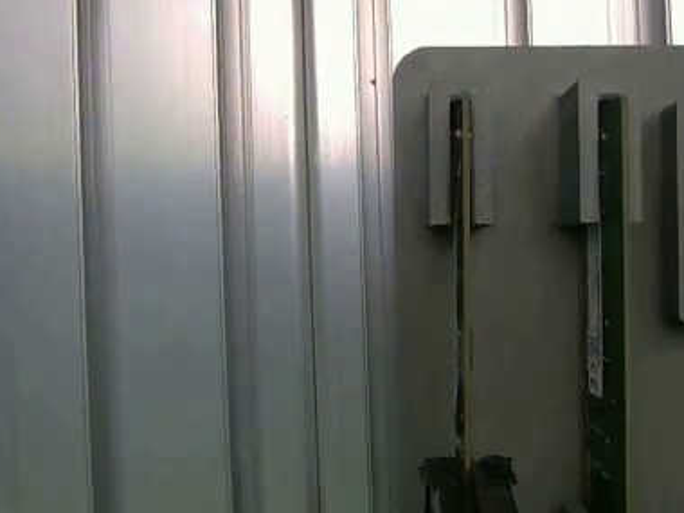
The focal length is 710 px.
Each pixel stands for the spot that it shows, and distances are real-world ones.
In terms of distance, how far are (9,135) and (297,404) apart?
11.1 centimetres

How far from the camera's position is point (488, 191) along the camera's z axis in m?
0.172

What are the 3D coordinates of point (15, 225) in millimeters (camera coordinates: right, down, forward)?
(-91, -9, 208)

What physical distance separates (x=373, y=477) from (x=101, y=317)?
8.8 centimetres

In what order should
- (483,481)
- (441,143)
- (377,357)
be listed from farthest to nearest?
1. (377,357)
2. (441,143)
3. (483,481)

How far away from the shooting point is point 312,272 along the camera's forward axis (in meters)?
0.201

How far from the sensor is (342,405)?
200 millimetres

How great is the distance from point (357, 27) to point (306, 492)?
13.2 cm

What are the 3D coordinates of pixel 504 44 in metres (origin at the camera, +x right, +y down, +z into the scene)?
(0.046, -0.060, 0.194)

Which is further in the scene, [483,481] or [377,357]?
[377,357]

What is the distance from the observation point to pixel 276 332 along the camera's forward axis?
202mm

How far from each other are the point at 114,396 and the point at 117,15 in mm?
108

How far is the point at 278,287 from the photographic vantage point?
0.202 meters

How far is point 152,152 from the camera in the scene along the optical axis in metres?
0.205

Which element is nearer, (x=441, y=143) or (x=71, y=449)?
(x=441, y=143)

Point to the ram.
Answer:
(463, 263)

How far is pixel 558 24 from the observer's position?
0.192 metres

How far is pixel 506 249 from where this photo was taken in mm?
188

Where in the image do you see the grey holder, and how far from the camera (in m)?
(526, 337), 0.188 m
